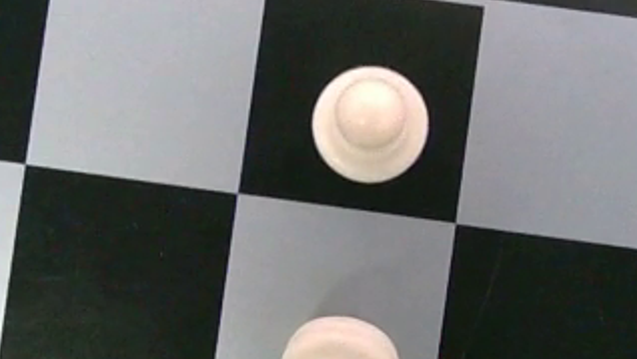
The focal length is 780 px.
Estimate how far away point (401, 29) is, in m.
0.113
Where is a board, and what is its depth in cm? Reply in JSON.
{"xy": [15, 219], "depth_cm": 11.4}
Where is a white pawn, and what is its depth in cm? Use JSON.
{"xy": [371, 123], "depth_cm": 9.0}
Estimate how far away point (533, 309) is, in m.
0.112
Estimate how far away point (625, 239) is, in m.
0.112
